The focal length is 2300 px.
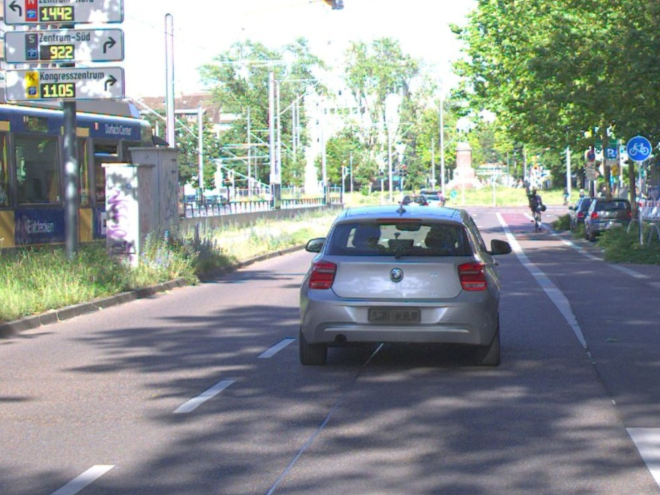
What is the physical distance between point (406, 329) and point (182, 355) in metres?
2.86

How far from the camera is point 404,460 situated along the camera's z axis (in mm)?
13117

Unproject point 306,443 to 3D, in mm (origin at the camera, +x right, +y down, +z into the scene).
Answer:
(-144, 1177, 13915)

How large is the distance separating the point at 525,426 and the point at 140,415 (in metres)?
2.61

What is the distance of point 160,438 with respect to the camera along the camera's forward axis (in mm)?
14239

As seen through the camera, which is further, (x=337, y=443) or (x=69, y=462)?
(x=337, y=443)

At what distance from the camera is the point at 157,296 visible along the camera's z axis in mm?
31546

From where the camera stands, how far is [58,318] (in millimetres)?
26133

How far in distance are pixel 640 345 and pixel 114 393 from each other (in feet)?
23.5

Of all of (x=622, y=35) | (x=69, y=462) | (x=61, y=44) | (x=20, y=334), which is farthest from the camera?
(x=622, y=35)

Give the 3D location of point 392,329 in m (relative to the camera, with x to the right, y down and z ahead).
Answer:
(0.51, 0.68, 19.03)

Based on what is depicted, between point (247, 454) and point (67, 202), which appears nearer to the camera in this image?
point (247, 454)

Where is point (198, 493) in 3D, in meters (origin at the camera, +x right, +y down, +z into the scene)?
(-0.66, 1.23, 11.59)

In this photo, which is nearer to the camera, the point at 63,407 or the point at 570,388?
the point at 63,407

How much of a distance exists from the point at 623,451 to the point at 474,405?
2.88 m

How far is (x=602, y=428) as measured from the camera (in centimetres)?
1486

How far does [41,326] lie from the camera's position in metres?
25.2

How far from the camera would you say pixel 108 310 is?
28.1 metres

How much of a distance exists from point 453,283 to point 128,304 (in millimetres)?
11185

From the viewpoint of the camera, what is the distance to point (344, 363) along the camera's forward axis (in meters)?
20.2

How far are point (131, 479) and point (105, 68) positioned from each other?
23.2 m

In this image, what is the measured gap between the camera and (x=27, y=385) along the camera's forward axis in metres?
18.0

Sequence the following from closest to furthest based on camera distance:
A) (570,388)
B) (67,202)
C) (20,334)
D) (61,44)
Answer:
(570,388), (20,334), (61,44), (67,202)
